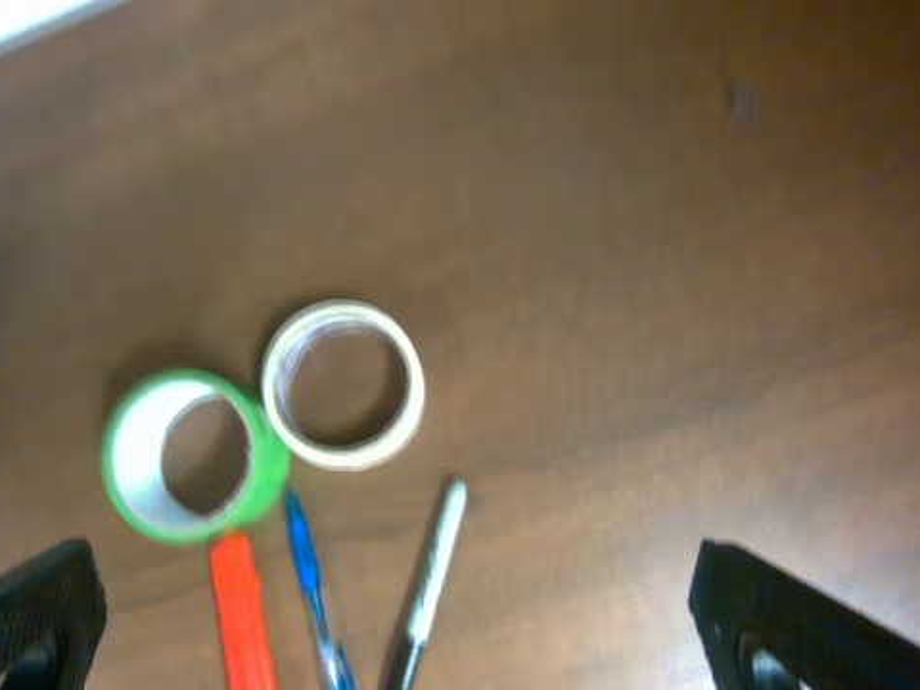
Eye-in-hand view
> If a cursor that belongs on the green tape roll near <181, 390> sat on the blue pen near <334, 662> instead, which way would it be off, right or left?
right
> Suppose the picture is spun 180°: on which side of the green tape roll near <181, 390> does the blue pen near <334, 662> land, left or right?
left
